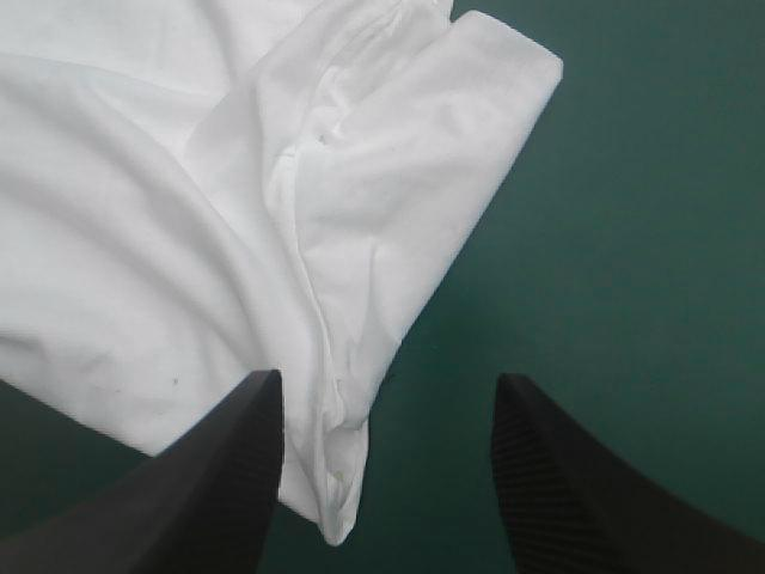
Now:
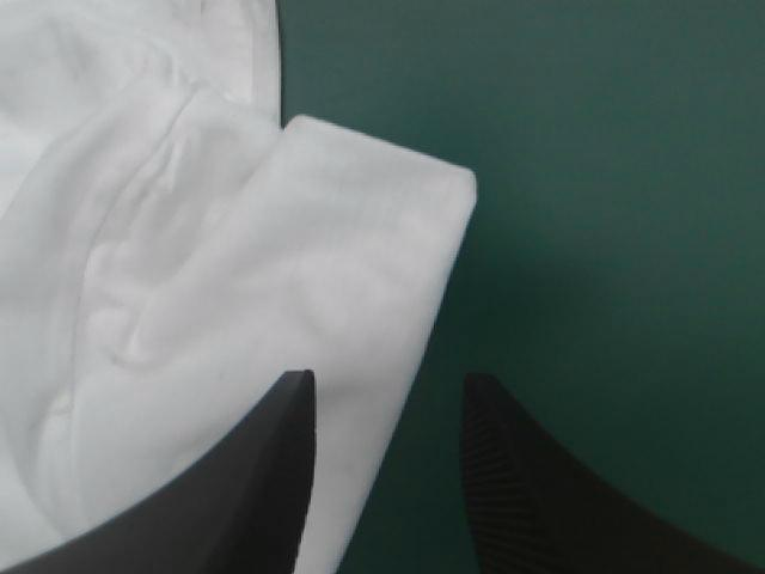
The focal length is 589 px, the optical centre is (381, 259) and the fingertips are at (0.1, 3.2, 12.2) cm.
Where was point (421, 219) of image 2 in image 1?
[529, 80]
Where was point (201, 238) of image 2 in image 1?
[389, 78]
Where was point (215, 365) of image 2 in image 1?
[389, 146]
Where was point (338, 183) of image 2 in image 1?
[486, 52]
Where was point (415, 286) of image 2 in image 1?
[518, 117]
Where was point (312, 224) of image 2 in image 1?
[464, 73]
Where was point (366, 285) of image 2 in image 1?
[489, 112]
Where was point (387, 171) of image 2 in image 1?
[516, 50]
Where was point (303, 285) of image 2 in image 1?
[451, 107]
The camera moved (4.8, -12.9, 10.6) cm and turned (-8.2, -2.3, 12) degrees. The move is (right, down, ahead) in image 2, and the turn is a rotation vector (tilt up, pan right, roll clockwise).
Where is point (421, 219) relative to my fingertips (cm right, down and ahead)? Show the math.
In image 1: (529, 80)
Lens distortion: small
Without the rotation = (529, 80) rotated by (8.2, 2.3, -12) degrees = (511, -51)
Parallax in y = -51 - 219 = -270 px
Pixels from centre = -51 - 259 = -310 px
Depth = (focal length × move down - pixels from centre × move ahead) / parallax = (589 × (-12.9) - (-310) × 10.6) / (-270) = (-7598.1 - (-3286)) / (-270) = -4312.1 / (-270) = 16.0 cm
Right of the camera = (x - centre x) × depth / focal length = (421 - 381) × 16.0 / 589 = 1.1 cm
Down from the camera = (y - centre y) × depth / focal length = (219 - 259) × 16.0 / 589 = -1.1 cm
Offset = (right, down, depth) - fingertips = (1.1, -1.1, 16.0) - (0.1, 3.2, 12.2) = (1.0, -4.3, 3.8) cm
If I closed now, would that point be between the fingertips? no
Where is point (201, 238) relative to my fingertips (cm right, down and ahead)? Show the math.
In image 1: (389, 78)
Lens distortion: small
Without the rotation = (389, 78) rotated by (8.2, 2.3, -12) degrees = (365, -19)
Parallax in y = -19 - 238 = -257 px
Pixels from centre = -19 - 259 = -278 px
Depth = (focal length × move down - pixels from centre × move ahead) / parallax = (589 × (-12.9) - (-278) × 10.6) / (-257) = (-7598.1 - (-2946.8)) / (-257) = -4651.3 / (-257) = 18.1 cm
Right of the camera = (x - centre x) × depth / focal length = (201 - 381) × 18.1 / 589 = -5.5 cm
Down from the camera = (y - centre y) × depth / focal length = (238 - 259) × 18.1 / 589 = -0.6 cm
Offset = (right, down, depth) - fingertips = (-5.5, -0.6, 18.1) - (0.1, 3.2, 12.2) = (-5.6, -3.8, 5.9) cm
If I closed now, would that point be between the fingertips? no
